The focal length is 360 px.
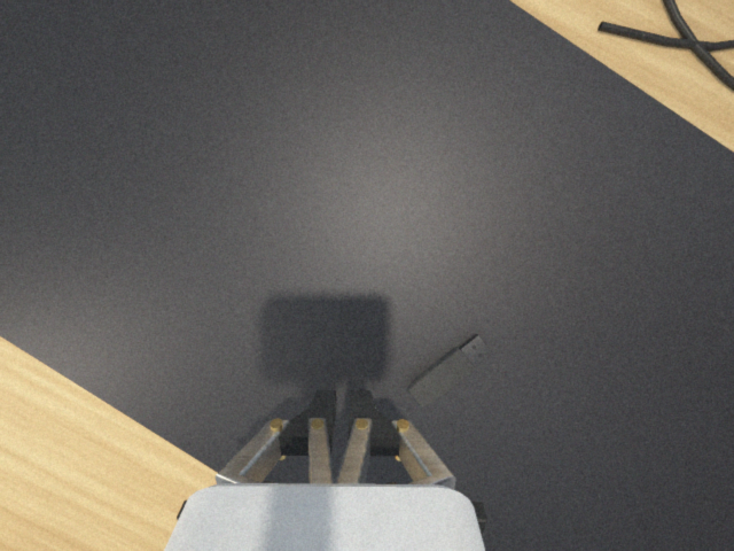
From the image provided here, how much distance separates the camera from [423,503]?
0.292 feet

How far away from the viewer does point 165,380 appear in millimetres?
189

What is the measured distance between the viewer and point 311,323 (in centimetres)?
18.8

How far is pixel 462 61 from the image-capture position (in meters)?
0.183

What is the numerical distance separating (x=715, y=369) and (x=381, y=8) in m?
0.256

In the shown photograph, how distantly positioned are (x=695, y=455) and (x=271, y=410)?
8.97 inches

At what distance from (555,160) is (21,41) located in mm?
280

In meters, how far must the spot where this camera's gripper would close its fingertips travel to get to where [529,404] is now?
0.104

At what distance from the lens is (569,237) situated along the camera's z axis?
0.612 feet

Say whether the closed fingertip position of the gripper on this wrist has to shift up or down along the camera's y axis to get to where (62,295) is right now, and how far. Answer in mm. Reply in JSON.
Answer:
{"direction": "up", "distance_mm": 42}

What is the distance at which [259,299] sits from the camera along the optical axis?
188 millimetres

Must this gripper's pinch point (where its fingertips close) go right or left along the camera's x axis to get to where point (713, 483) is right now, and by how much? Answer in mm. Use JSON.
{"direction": "right", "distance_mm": 196}

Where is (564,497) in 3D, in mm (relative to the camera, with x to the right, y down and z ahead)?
(106, 119, 192)

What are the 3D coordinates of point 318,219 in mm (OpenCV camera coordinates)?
(-25, -29, 186)

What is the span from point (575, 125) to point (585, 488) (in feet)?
0.629

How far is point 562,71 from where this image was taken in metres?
0.183

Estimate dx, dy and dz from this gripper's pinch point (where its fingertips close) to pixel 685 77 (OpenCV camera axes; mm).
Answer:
(175, -155, 32)

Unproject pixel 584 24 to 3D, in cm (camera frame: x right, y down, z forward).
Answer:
(11.2, -12.9, 18.4)

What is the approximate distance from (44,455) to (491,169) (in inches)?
11.12

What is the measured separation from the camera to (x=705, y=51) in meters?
0.181

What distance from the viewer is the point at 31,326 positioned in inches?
7.41

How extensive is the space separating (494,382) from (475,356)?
2.1 cm
